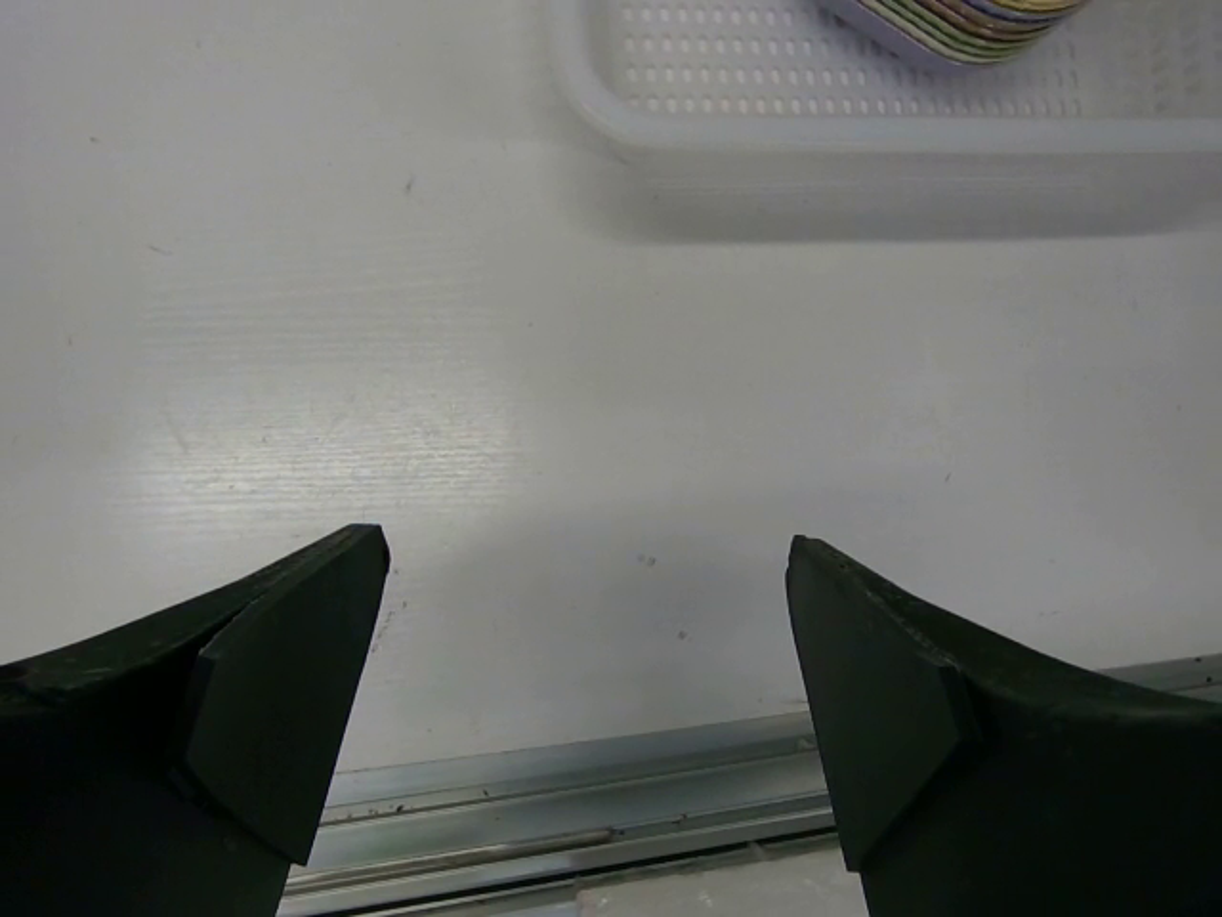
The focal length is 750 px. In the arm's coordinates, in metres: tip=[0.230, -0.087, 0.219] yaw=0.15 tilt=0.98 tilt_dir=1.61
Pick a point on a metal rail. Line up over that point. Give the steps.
Metal rail: at (573, 803)
Going straight down, the gripper lands at: (528, 539)
Gap right in the image: about 0.024 m
Gap up in the image: about -0.125 m
Image right, in the arm's axes = (cos(yaw), sin(yaw)) = (cos(0.15), sin(0.15)) = (0.989, 0.149)
Image up, in the arm's axes = (-sin(yaw), cos(yaw)) = (-0.149, 0.989)
Move = gap right * image right + gap up * image up = 0.024 * (0.989, 0.149) + (-0.125) * (-0.149, 0.989) = (0.042, -0.120) m
New position = tip + move = (0.230, -0.087) + (0.042, -0.120) = (0.272, -0.207) m
Length of the move = sqrt(0.042^2 + (-0.120)^2) = 0.127 m
Lined up to begin with (within 0.02 m)? 0.127 >= 0.02, so no
